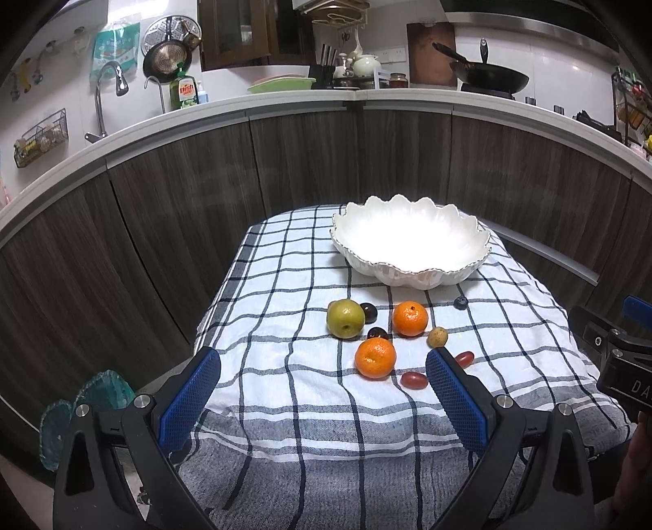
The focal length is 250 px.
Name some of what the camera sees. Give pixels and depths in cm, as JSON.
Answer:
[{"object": "green apple", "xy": [345, 318], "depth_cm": 28.8}, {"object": "small tan fruit", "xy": [437, 336], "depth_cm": 27.0}, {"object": "blueberry", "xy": [461, 303], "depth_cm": 32.1}, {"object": "checked cloth", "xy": [285, 285], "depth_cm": 40.2}, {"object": "empty white scalloped bowl", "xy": [410, 245], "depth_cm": 47.1}]

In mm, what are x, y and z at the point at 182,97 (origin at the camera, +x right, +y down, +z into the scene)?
(-562, -723, 686)

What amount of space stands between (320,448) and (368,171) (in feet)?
3.071

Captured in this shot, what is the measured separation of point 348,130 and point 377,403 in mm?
901

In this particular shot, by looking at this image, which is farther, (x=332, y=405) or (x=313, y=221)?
(x=313, y=221)

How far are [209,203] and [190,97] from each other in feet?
1.957

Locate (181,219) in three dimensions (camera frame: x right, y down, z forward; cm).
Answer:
(-36.7, -15.2, 56.2)

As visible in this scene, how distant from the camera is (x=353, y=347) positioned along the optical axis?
11.56 inches

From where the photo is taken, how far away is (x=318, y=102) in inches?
26.69

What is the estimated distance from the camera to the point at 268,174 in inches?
27.19

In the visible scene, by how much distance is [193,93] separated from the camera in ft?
2.348

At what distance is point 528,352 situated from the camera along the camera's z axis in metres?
0.237

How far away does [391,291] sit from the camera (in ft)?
1.226

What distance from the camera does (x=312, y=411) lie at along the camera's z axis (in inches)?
9.06

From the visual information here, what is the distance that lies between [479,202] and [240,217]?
730mm

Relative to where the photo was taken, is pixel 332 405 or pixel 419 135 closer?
pixel 332 405

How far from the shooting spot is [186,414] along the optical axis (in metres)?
0.069

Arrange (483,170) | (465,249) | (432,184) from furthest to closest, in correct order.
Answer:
(432,184), (483,170), (465,249)
